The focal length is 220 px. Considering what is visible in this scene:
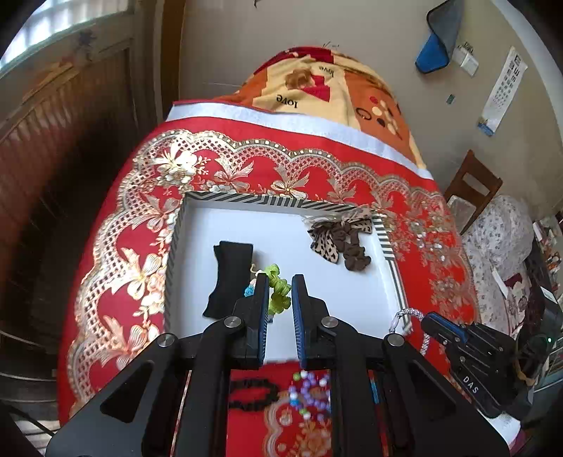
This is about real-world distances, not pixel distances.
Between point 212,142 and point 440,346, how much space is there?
58.4 cm

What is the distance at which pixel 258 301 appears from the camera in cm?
9.0

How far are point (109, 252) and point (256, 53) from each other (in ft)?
2.22

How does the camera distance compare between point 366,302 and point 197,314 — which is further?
point 366,302

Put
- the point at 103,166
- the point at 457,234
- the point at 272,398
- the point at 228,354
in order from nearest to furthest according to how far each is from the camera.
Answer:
the point at 228,354 < the point at 272,398 < the point at 103,166 < the point at 457,234

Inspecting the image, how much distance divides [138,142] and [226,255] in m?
0.55

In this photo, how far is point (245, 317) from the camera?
0.08 m

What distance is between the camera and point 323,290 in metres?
0.29

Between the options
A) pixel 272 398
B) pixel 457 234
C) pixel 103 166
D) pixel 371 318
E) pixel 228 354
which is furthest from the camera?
pixel 457 234

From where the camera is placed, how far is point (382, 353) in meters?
0.06

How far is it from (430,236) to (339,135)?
0.32 m

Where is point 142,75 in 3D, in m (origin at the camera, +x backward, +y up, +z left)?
(-0.403, 0.439, 0.386)

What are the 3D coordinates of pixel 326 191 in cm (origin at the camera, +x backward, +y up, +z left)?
(-40.8, 7.6, -9.1)

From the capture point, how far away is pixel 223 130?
1.249ft

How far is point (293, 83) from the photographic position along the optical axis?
1.467ft

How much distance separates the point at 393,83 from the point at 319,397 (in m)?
0.88

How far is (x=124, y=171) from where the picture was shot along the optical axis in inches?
12.43

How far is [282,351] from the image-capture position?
23.6cm

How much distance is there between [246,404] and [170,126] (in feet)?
1.61

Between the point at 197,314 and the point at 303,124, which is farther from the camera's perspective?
the point at 303,124

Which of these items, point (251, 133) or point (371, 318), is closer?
point (371, 318)

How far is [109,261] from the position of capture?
0.24 m

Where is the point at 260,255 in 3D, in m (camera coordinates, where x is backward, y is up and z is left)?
(-0.302, -0.034, 0.026)
